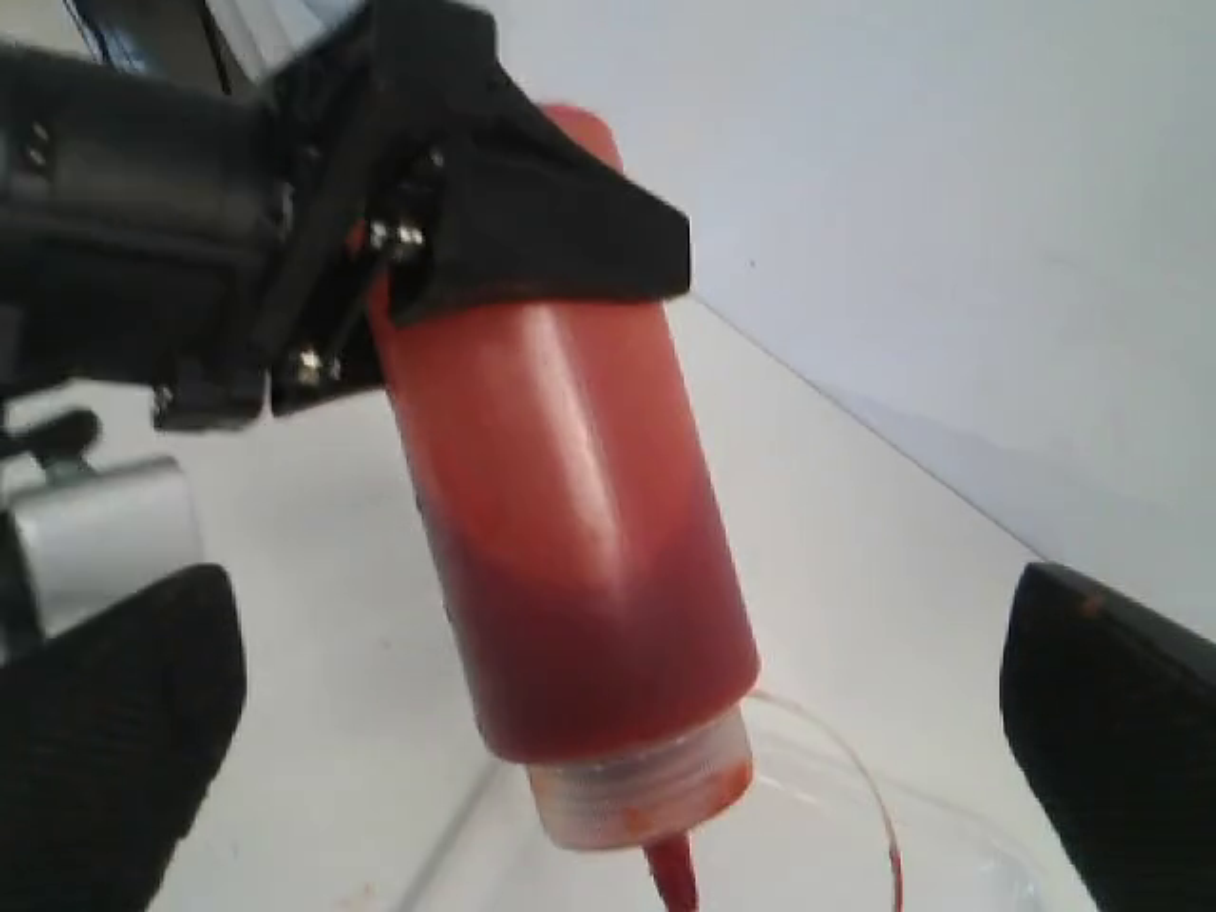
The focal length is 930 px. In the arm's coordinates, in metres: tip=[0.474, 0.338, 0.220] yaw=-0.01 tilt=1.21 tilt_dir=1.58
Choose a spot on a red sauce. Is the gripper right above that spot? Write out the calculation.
Red sauce: pixel (599, 667)
Spot straight below the gripper: (618, 852)
Error right in the image: about -0.003 m
Error up in the image: about 0.021 m
Image right, in the arm's axes = (cos(yaw), sin(yaw)) = (cos(-0.01), sin(-0.01)) = (1.000, -0.010)
Image up, in the arm's axes = (-sin(yaw), cos(yaw)) = (0.010, 1.000)
Move = error right * image right + error up * image up = -0.003 * (1.000, -0.010) + 0.021 * (0.010, 1.000) = (-0.003, 0.021) m
New position = tip + move = (0.474, 0.338) + (-0.003, 0.021) = (0.471, 0.359) m
Length of the move = sqrt((-0.003)^2 + 0.021^2) = 0.021 m
Lined up (within 0.02 m)? 0.021 >= 0.02, so no
